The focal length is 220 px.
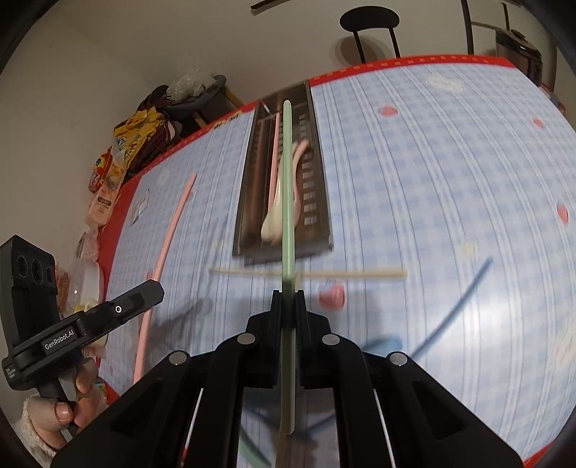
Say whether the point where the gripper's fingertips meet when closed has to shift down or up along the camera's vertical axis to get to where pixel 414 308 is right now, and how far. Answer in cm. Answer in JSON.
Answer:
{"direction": "down", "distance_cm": 2.1}

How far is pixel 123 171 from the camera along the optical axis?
67.7 centimetres

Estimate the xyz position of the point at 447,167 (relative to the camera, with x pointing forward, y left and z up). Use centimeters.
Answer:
(18.2, -17.2, 7.7)

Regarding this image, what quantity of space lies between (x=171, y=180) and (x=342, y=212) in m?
0.40

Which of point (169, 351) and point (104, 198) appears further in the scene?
point (104, 198)

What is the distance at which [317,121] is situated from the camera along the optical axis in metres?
0.29

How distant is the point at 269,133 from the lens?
328 mm

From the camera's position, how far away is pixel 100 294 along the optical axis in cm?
40.9

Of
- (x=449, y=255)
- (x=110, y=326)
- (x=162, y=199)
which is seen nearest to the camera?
(x=110, y=326)

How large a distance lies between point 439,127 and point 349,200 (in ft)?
0.53

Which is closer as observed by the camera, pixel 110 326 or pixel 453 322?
pixel 110 326

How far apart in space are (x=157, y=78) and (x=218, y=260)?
4.202ft

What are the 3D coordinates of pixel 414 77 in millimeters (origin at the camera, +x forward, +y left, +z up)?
(248, -213, 270)

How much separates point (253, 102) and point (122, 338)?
1.885ft

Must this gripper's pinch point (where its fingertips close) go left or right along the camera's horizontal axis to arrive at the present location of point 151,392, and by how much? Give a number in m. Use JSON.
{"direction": "left", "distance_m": 0.046}

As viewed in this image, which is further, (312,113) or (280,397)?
(312,113)

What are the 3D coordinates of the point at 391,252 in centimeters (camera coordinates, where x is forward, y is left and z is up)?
(18.4, -9.4, -1.1)

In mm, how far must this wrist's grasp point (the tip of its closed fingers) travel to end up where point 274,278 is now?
99

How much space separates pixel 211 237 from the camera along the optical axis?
0.30 meters

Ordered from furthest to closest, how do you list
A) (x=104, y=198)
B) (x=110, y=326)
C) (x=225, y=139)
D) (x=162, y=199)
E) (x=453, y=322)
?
(x=104, y=198)
(x=162, y=199)
(x=225, y=139)
(x=453, y=322)
(x=110, y=326)

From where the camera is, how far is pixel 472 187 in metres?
0.16

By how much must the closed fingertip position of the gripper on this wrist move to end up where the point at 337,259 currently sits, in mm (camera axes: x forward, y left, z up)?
(76, -46, 17)

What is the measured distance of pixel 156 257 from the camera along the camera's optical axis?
35.0 centimetres

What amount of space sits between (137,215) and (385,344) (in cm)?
56.7

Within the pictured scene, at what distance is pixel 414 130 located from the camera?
0.22 meters

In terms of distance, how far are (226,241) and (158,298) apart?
0.14 m

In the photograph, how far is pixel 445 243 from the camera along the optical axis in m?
0.16
